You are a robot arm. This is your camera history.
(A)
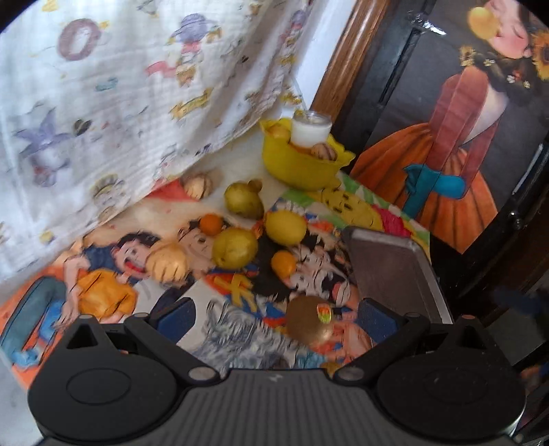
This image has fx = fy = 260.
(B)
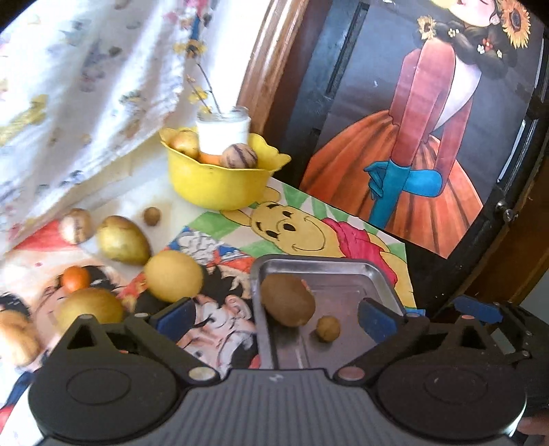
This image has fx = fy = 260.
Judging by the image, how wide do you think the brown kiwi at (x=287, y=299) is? 2.6 inches
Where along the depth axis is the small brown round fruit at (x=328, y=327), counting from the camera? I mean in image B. 10.3 inches
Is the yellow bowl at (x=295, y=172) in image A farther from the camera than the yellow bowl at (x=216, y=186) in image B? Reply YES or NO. YES
